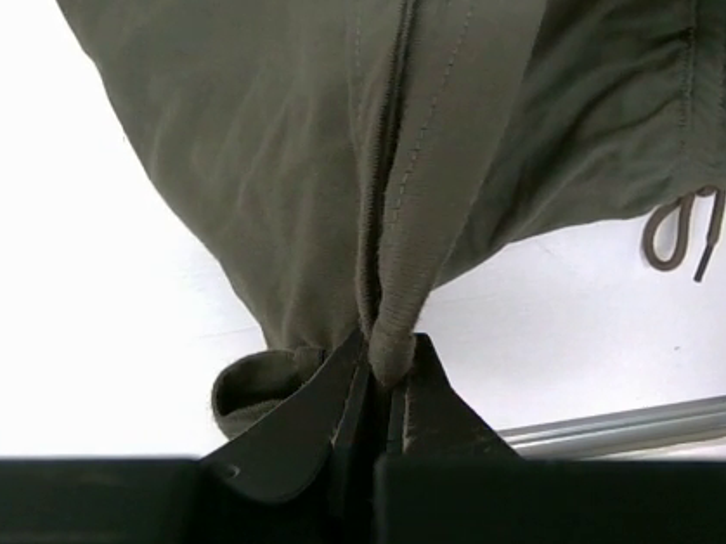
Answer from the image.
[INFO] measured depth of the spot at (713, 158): 26.2 cm
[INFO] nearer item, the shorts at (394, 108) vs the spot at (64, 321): the shorts at (394, 108)
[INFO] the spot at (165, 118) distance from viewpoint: 22.8 cm
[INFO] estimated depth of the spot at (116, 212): 32.8 cm
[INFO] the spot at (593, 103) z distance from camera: 27.2 cm
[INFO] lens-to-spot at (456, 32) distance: 12.0 cm
